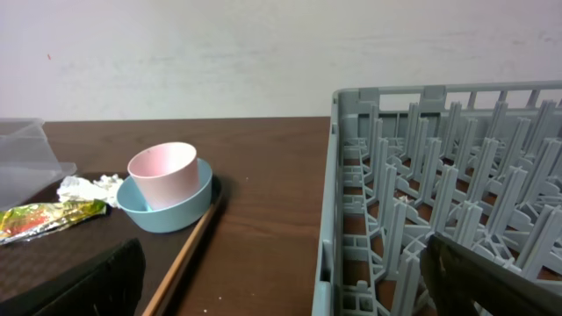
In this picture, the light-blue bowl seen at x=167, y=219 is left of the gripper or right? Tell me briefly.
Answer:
Left, judging by the image.
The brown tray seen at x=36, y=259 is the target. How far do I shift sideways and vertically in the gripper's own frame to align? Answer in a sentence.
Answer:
To line the gripper up with the brown tray seen at x=36, y=259 in its own frame, it should move 0.283 meters left and 0.174 meters down.
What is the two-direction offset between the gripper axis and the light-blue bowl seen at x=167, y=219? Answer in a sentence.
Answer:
Move the gripper 0.127 meters left and 0.127 meters down.
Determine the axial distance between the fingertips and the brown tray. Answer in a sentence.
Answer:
That'd be 0.175 meters.
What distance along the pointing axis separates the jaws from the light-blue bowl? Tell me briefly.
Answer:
About 0.190 meters.
